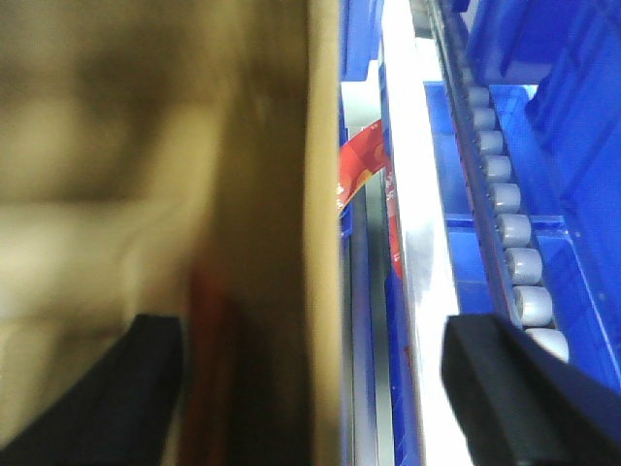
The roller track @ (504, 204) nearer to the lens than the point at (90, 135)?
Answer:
No
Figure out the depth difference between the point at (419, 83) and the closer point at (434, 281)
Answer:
10.6 centimeters
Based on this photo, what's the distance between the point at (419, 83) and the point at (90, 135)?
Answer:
28.8 centimeters
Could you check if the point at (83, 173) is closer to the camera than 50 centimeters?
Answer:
Yes
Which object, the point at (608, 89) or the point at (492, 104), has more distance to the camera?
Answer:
The point at (492, 104)
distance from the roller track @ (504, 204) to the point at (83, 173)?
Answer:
33.4 centimeters
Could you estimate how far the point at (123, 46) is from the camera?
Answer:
29.8 centimeters
